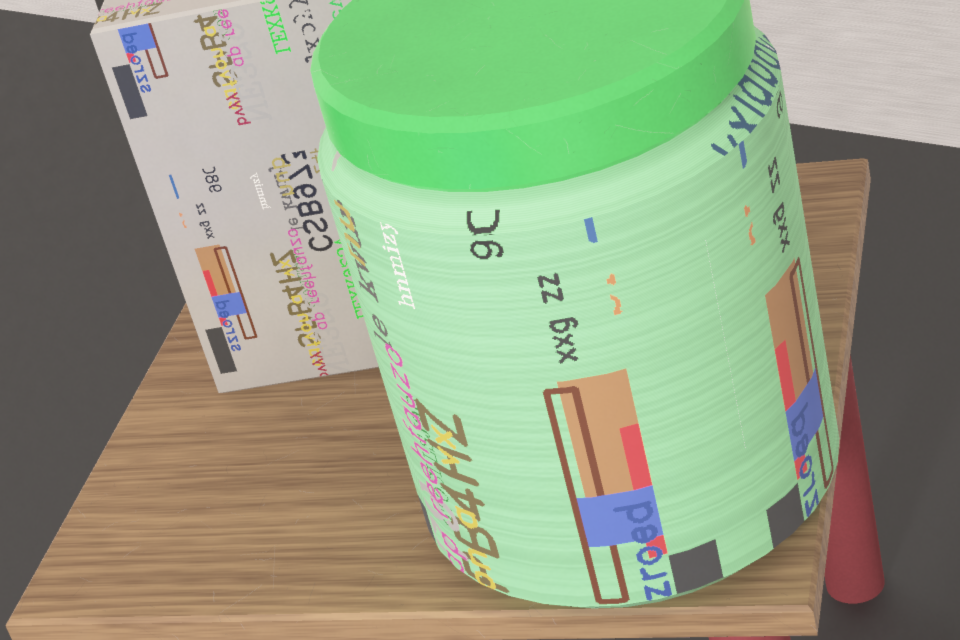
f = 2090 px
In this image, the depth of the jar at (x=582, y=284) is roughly 35.8 centimetres.
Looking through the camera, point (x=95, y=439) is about 73.2 centimetres away.
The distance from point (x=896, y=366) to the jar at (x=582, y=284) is 32.9 centimetres.
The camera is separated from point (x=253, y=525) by 45.5 centimetres.
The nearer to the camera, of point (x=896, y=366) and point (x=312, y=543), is point (x=312, y=543).
